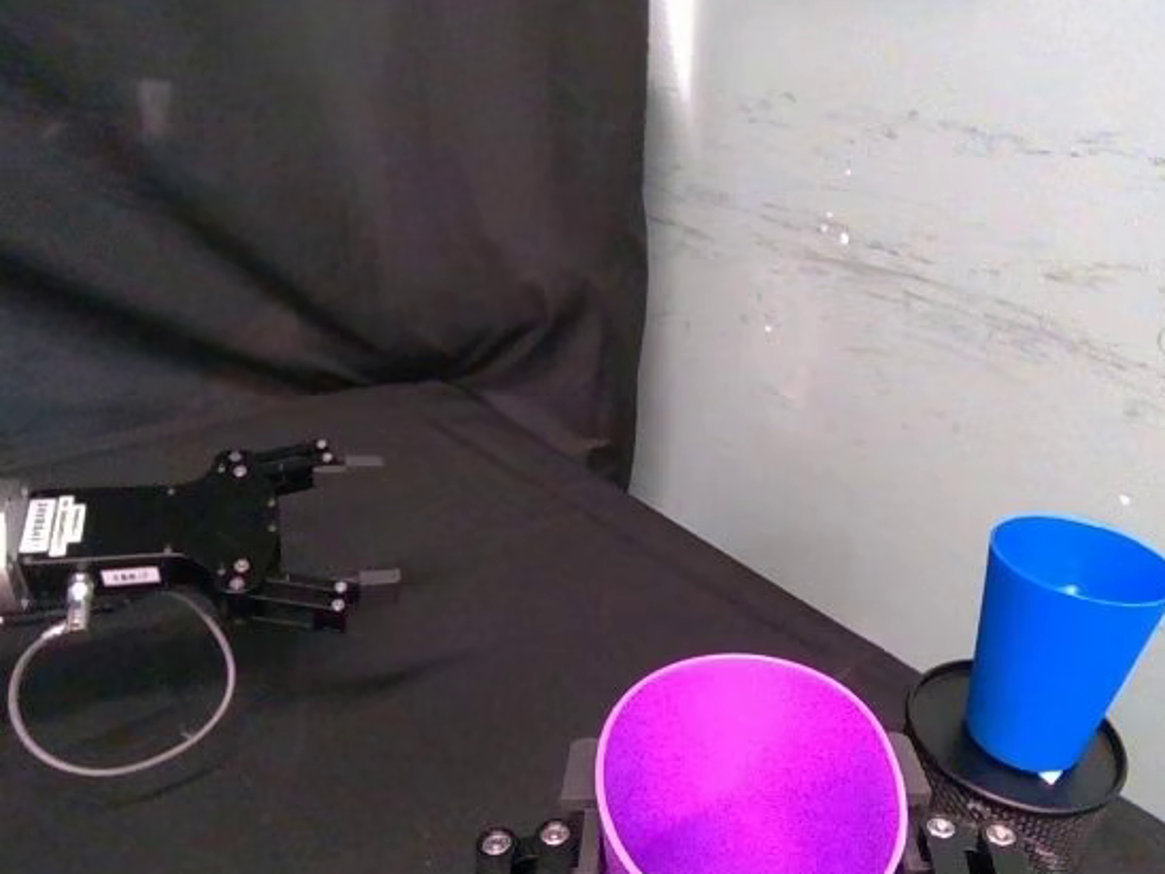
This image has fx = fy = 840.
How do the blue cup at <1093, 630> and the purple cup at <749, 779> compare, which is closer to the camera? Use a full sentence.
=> Between the blue cup at <1093, 630> and the purple cup at <749, 779>, the lens is nearest to the purple cup.
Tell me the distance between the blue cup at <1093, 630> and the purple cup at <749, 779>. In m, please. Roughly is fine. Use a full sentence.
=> The vector from the blue cup at <1093, 630> to the purple cup at <749, 779> has a length of 0.16 meters.
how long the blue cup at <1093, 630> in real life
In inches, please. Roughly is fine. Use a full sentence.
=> The overall length of the blue cup at <1093, 630> works out to 4 inches.
